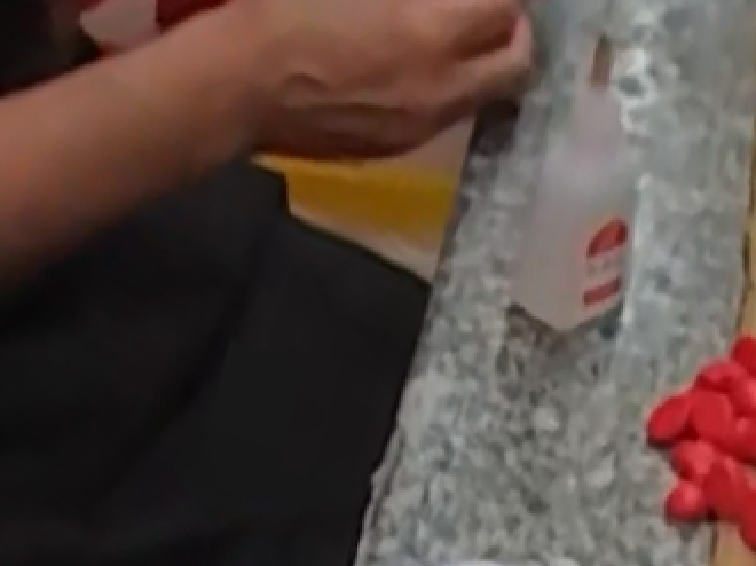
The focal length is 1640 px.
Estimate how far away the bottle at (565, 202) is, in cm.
54.4
